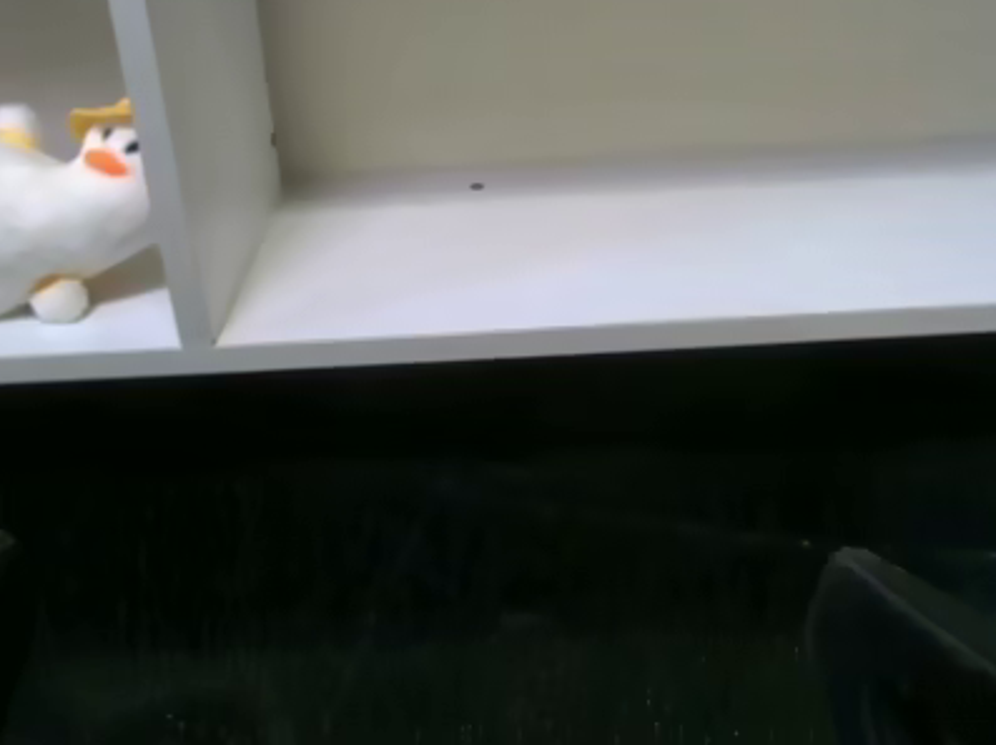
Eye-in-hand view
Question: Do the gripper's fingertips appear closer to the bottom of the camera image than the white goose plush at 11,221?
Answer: Yes.

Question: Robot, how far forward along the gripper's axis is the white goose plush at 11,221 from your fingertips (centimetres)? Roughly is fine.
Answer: 22 cm.

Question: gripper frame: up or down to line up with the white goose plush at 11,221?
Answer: Down.

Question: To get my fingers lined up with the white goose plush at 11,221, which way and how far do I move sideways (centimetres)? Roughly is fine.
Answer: Left 16 cm.

